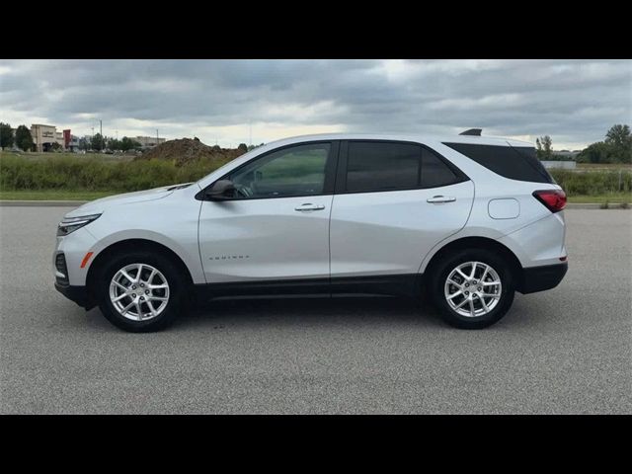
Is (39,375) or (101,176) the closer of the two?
(39,375)

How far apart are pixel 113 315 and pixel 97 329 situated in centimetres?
33

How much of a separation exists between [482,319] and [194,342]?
2645 mm

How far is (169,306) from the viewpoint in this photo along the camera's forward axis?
17.8 ft

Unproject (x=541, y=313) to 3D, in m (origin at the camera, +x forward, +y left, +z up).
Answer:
(6.24, -2.37, -0.80)

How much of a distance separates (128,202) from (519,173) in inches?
146

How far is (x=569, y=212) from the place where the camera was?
56.9 feet

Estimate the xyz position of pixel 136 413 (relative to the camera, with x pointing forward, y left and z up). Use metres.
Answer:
(3.78, 1.14, -1.12)

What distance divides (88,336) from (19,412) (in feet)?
5.36

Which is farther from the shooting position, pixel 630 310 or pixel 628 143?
pixel 628 143

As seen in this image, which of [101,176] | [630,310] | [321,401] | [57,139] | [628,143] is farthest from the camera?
[57,139]

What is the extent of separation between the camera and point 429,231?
547cm

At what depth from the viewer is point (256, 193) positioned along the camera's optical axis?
5586 millimetres

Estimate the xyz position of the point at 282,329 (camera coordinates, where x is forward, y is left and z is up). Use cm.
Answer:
(561, 31, -87)

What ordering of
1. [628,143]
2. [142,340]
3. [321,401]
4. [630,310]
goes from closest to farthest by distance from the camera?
[321,401] → [142,340] → [630,310] → [628,143]

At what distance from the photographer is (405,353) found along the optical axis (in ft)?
16.2

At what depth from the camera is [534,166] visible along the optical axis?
5.78m

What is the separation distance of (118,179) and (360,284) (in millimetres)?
21050

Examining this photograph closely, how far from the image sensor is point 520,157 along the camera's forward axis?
5.77 meters

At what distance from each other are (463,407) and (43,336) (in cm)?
377

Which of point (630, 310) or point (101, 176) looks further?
point (101, 176)

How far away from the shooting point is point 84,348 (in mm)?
5074

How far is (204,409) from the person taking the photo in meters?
3.84
